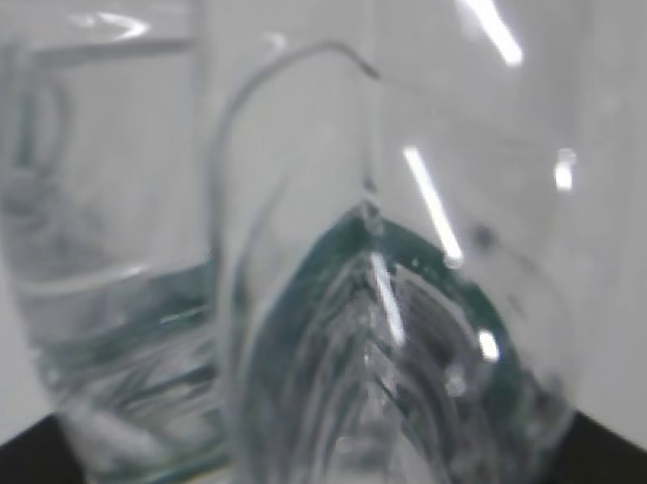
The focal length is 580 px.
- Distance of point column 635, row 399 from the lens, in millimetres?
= 279
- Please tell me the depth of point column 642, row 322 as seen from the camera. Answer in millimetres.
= 281
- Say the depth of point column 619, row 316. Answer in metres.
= 0.282
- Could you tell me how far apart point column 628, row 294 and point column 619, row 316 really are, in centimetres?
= 1.1
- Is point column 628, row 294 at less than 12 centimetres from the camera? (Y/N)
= N
